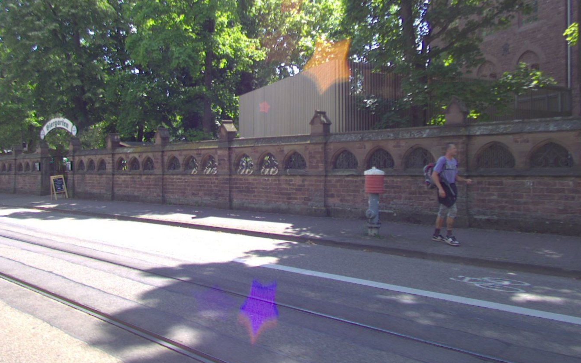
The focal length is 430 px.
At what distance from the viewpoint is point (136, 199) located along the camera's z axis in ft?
55.7

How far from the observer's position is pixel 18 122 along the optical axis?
104ft

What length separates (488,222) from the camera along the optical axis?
9.70 metres

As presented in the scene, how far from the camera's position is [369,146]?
11192mm

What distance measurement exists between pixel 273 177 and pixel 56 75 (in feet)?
52.9

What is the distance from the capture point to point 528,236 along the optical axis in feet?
29.6

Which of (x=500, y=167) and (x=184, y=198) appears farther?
(x=184, y=198)

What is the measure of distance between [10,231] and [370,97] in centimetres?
1067

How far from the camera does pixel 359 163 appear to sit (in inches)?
448

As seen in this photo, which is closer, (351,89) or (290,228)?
(290,228)

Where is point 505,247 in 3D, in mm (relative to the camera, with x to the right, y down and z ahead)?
(3811, 1128, 8269)

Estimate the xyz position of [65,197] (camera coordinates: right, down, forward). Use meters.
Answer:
(-10.80, 0.79, 19.92)

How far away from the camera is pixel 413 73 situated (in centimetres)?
1495

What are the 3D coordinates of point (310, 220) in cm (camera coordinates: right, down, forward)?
(52, 99, 1173)

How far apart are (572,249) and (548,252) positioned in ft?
1.83

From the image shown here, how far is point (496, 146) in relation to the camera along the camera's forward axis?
970cm

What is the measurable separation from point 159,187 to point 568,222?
489 inches

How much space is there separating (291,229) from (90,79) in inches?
792

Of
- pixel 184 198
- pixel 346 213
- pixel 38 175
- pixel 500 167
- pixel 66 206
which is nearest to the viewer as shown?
pixel 500 167

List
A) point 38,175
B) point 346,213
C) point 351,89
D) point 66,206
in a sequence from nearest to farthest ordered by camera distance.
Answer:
point 346,213 < point 351,89 < point 66,206 < point 38,175

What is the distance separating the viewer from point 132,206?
53.0 ft

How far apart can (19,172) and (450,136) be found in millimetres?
24067

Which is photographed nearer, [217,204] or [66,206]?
[217,204]
